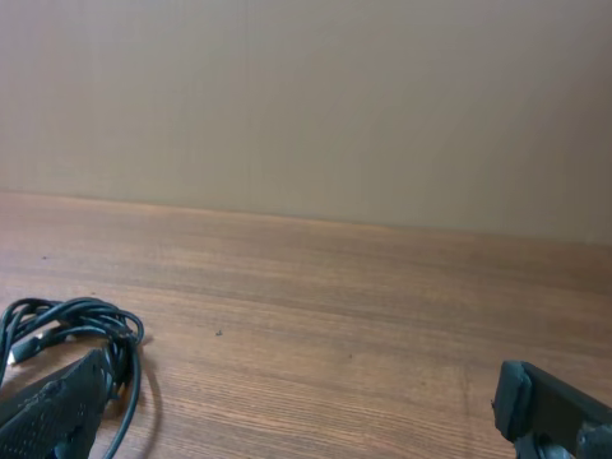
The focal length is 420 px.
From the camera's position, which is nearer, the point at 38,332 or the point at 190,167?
the point at 38,332

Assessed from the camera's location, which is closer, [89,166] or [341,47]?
[341,47]

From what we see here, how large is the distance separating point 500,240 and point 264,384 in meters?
0.411

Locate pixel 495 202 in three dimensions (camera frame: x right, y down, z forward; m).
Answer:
(0.272, -0.039, 0.592)

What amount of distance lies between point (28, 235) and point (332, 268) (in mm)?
436

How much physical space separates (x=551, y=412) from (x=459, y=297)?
40.4 centimetres

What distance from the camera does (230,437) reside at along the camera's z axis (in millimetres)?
295

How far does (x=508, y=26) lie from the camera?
0.501m

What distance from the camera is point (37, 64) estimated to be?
25.15 inches

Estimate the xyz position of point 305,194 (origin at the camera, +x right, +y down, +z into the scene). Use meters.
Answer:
(-0.001, -0.054, 0.642)

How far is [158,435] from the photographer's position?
11.68 inches

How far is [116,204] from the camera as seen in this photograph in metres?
0.694

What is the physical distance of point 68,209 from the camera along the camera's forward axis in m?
0.669

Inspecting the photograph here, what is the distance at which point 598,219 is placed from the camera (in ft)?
1.879

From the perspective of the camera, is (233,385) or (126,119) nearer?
(233,385)

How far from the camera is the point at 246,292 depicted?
0.463 meters

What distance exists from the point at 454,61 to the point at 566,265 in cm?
29.8

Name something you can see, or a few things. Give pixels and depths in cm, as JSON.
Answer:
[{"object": "plain beige wall", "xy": [323, 102], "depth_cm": 58.0}]
